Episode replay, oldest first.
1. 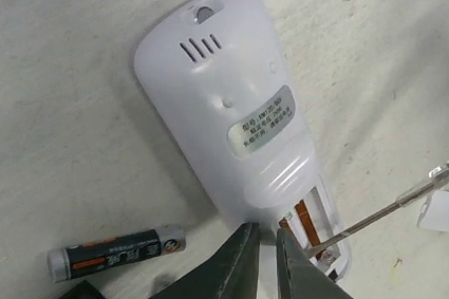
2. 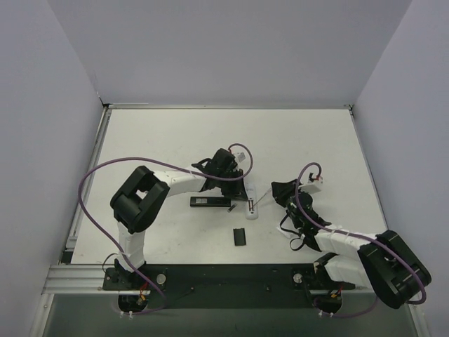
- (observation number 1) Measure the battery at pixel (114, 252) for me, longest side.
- about 4.3 centimetres
